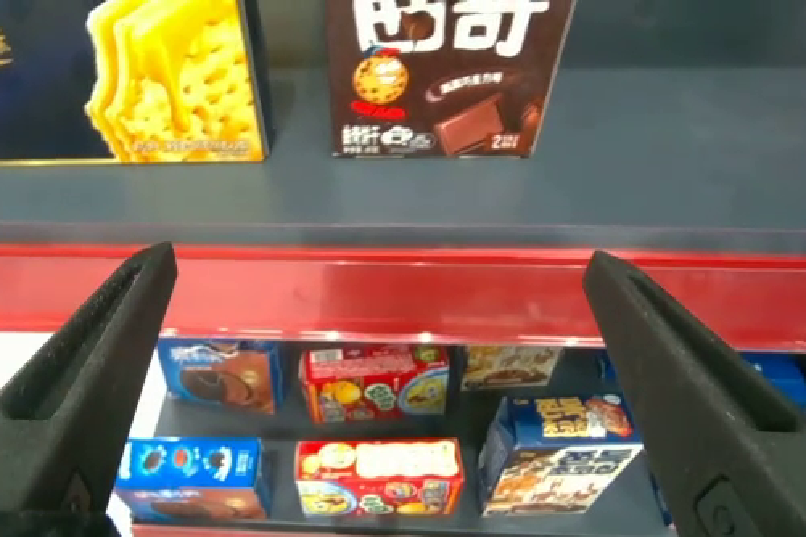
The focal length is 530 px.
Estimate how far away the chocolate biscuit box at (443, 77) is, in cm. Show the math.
True size ≈ 8.5 cm
Edges: (330, 77), (552, 77)
Size in the image = 552 − 330 = 222 px
Distance = focal length × true size / size in the image = 530 × 8.5 / 222 = 20.3 cm
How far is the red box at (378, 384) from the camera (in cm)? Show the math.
True size ≈ 13.8 cm
Edges: (303, 384), (446, 384)
Size in the image = 446 − 303 = 143 px
Distance = focal length × true size / size in the image = 530 × 13.8 / 143 = 51.1 cm
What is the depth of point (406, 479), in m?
0.43
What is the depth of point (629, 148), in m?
0.23
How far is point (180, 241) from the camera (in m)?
0.20
